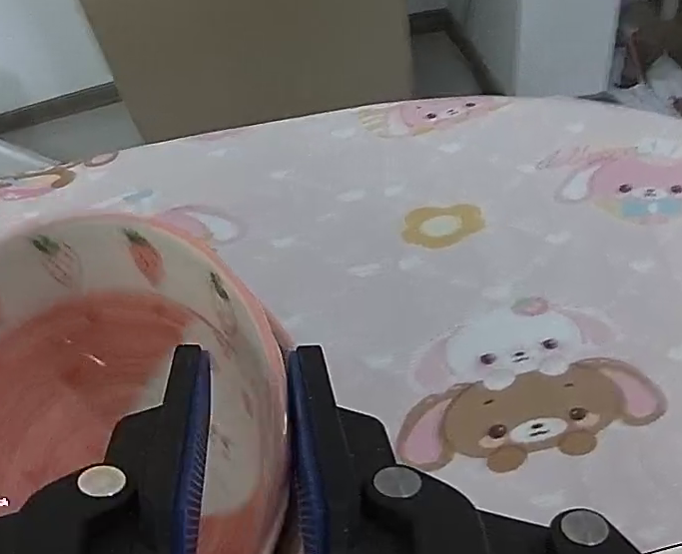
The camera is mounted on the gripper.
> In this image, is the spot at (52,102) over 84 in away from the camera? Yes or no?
No.
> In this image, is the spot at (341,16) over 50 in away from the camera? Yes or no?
No.
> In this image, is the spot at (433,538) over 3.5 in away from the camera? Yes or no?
No.
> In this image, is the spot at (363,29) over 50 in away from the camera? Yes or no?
No.
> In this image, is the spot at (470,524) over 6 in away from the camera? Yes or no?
No.
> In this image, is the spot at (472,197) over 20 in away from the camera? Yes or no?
No.
